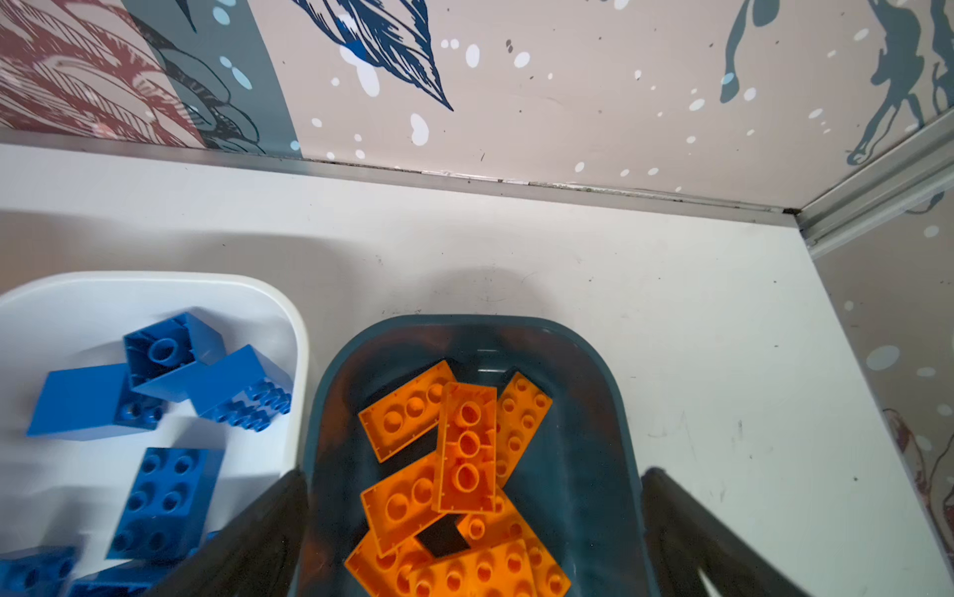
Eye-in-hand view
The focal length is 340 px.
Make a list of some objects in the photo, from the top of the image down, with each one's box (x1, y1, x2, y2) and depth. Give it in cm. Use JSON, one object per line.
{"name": "blue toy brick", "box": [124, 313, 226, 402], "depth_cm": 19.1}
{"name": "dark teal plastic bin", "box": [298, 315, 658, 597], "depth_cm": 21.5}
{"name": "blue toy brick", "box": [190, 345, 292, 431], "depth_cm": 16.5}
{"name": "orange toy brick", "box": [359, 361, 455, 462], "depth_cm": 21.6}
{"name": "orange toy brick", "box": [495, 372, 552, 487], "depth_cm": 23.0}
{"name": "orange toy brick", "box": [433, 382, 496, 512], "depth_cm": 18.8}
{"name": "blue toy brick", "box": [106, 448, 224, 561], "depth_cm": 17.2}
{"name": "orange toy brick", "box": [361, 452, 444, 557], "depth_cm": 19.0}
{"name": "orange toy brick", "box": [457, 488, 571, 597], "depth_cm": 19.4}
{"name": "orange toy brick", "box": [345, 531, 434, 597], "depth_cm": 18.4}

